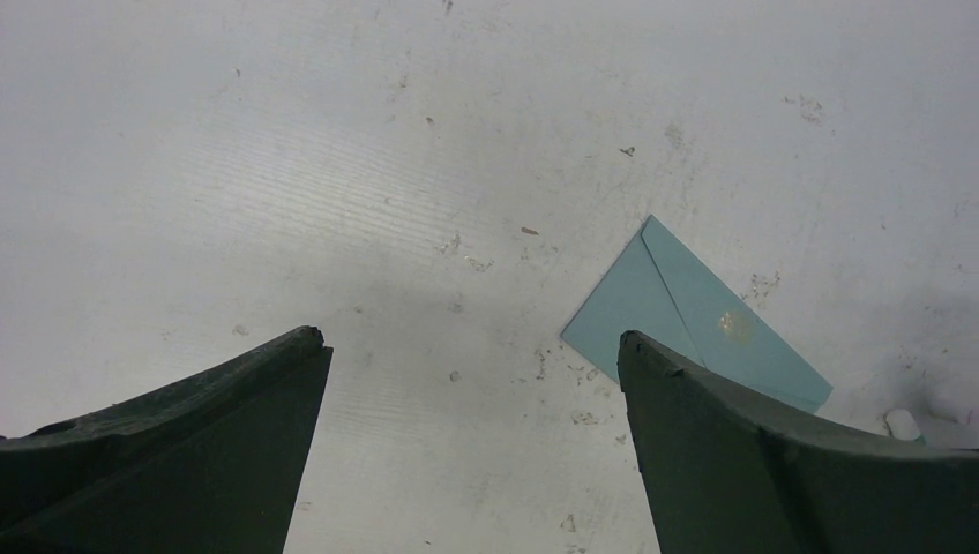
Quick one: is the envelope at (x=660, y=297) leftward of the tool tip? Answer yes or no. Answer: no
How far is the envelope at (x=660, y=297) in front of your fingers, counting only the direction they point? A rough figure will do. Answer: ~14 cm
